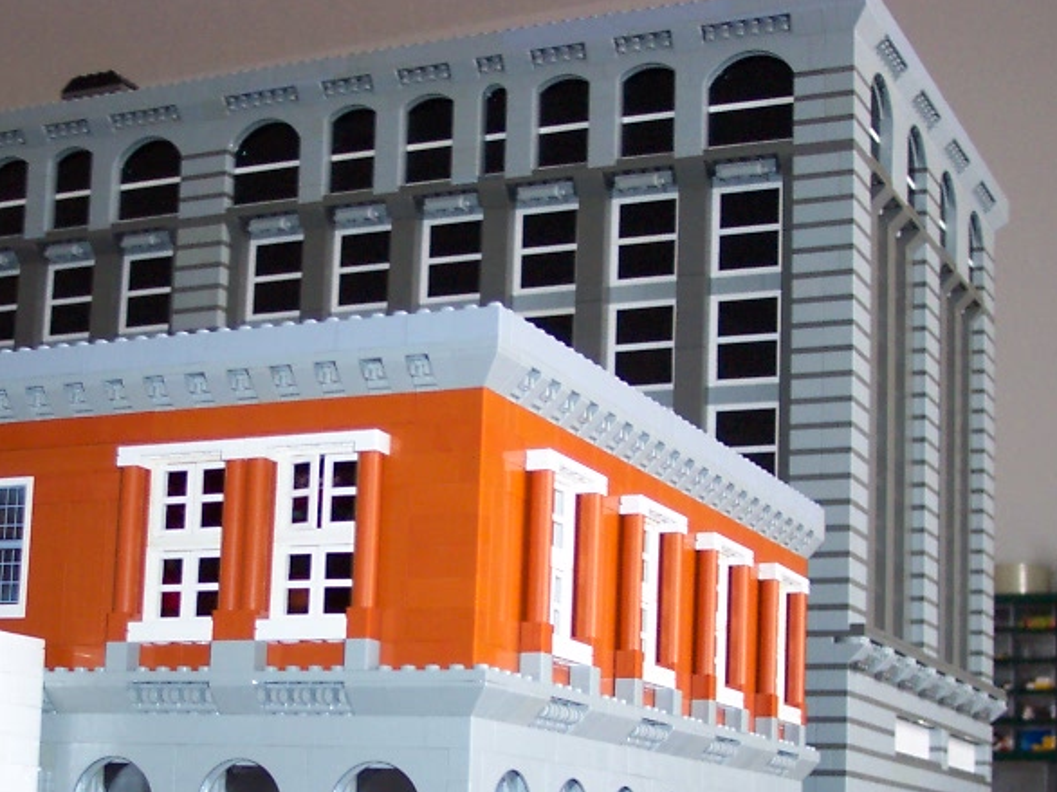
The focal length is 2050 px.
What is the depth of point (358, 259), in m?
1.160
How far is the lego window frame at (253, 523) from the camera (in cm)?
65.7
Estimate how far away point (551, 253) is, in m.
1.105
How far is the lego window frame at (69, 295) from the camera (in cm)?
125.6
